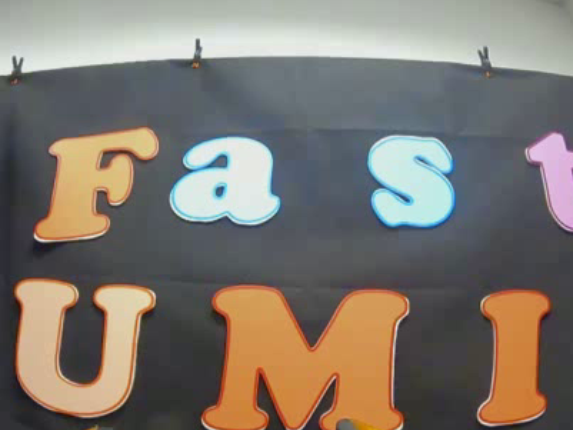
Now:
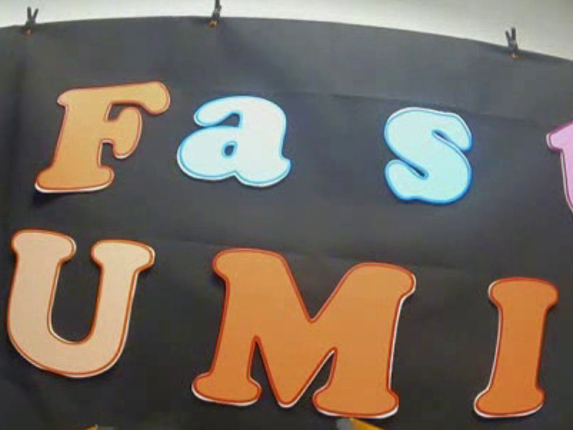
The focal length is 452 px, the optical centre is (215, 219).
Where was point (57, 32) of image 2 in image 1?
[44, 81]
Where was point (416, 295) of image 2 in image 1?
[411, 316]
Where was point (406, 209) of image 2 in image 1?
[394, 235]
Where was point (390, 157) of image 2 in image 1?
[375, 186]
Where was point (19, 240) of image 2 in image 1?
[22, 290]
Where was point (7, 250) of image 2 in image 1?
[11, 299]
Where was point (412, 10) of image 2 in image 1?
[386, 35]
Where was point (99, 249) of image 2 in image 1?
[101, 294]
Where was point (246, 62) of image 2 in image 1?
[229, 102]
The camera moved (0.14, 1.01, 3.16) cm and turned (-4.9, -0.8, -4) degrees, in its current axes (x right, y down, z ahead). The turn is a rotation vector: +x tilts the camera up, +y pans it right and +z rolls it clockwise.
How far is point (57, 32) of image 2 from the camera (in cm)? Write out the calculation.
Match in image 1: (44, 81)
Lens distortion: too large to triangulate
Depth by eye: about 109.3 cm
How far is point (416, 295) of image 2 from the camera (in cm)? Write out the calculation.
Match in image 1: (411, 316)
Lens distortion: too large to triangulate
Depth by eye: about 67.1 cm
